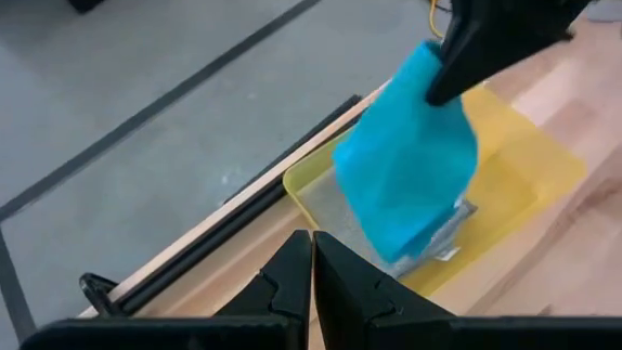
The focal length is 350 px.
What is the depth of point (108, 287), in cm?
41.7
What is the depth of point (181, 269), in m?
0.42
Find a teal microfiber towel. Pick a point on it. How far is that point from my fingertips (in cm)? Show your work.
Where the fingertips would meet: pixel (310, 245), depth ≈ 11.0 cm
Teal microfiber towel: pixel (406, 155), depth ≈ 26.6 cm
Ahead = object depth − fingertip depth = 26.6 − 11.0 = 15.6 cm
Right of the fingertips ≈ 8.7 cm
Down from the fingertips ≈ -4.1 cm
Total distance = √(ahead² + right² + down²) = √(15.6² + 8.7² + (-4.1)²) = 18.3 cm
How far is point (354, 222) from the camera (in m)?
0.40
